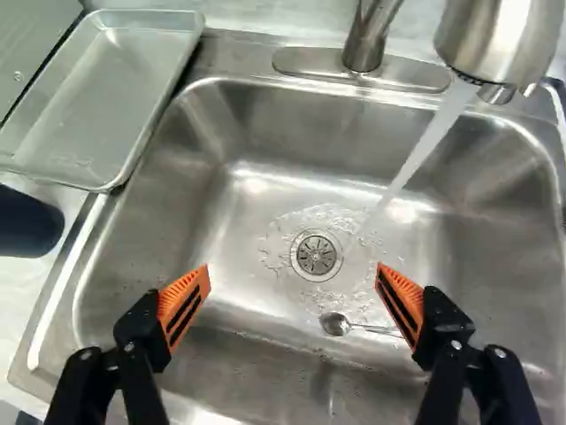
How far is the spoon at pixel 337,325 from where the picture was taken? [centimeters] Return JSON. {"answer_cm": 41.3}
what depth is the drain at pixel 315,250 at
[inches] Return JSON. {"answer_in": 18.0}
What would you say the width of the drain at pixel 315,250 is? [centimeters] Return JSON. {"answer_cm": 10.8}
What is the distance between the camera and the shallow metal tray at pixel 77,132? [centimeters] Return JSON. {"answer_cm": 30.3}
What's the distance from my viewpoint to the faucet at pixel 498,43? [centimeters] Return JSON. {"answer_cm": 8.5}
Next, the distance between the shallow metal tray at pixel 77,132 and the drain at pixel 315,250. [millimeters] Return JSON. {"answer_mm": 443}
